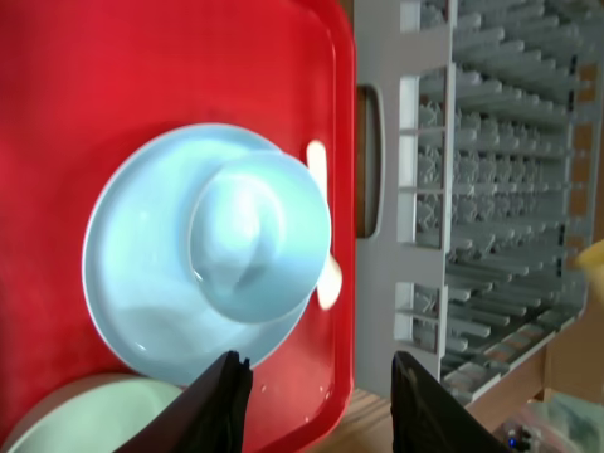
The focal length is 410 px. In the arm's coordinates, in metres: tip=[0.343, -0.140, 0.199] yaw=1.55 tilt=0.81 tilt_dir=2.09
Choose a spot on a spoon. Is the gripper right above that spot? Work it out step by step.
Spoon: at (329, 297)
Where the gripper would land: (93, 263)
Offset right in the image ≈ 0.204 m
Offset up in the image ≈ -0.054 m
Image right, in the arm's axes = (cos(yaw), sin(yaw)) = (cos(1.55), sin(1.55)) = (0.021, 1.000)
Image up, in the arm's axes = (-sin(yaw), cos(yaw)) = (-1.000, 0.021)
Move = offset right × image right + offset up × image up = 0.204 × (0.021, 1.000) + (-0.054) × (-1.000, 0.021) = (0.058, 0.203) m
New position = tip + move = (0.343, -0.140) + (0.058, 0.203) = (0.401, 0.063) m
Distance to move = √(0.058² + 0.203²) = 0.211 m
Lined up (within 0.02 m)? 0.211 ≥ 0.02, so no
